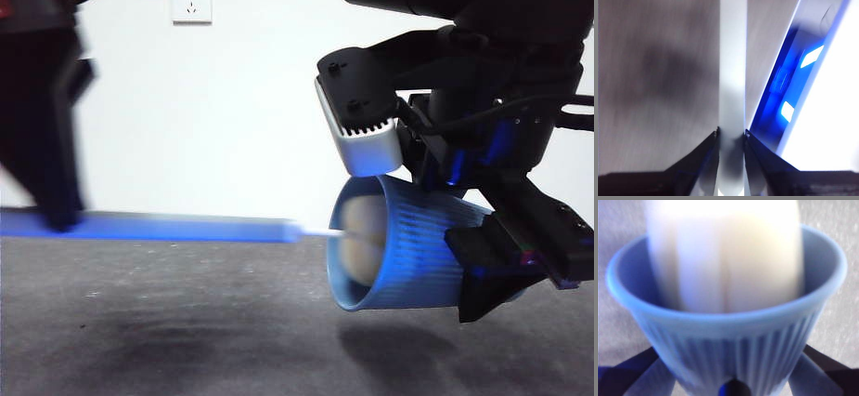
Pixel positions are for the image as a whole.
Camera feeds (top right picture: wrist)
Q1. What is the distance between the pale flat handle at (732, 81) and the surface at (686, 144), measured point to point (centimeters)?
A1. Just about 13.9 cm.

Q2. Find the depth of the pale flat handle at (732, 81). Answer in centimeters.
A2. Around 11.8 cm.

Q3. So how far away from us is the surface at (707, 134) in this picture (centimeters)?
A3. Estimated at 22.5 cm.

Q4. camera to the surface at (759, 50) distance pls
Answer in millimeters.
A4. Close to 212 mm.

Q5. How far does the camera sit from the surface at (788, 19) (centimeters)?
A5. It's roughly 20.6 cm from the lens.

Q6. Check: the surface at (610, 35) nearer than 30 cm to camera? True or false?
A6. True

